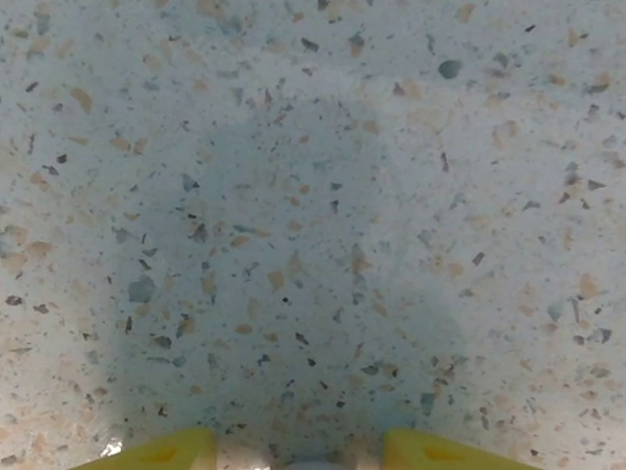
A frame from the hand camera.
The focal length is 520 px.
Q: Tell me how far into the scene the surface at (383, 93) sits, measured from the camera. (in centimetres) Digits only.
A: 8.5
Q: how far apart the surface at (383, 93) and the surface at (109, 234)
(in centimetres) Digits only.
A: 5.1
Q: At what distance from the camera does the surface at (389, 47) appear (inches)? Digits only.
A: 3.3
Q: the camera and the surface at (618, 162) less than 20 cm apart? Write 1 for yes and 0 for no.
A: 1
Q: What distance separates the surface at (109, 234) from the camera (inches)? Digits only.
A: 3.4
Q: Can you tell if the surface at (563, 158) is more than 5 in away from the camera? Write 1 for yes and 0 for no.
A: 0
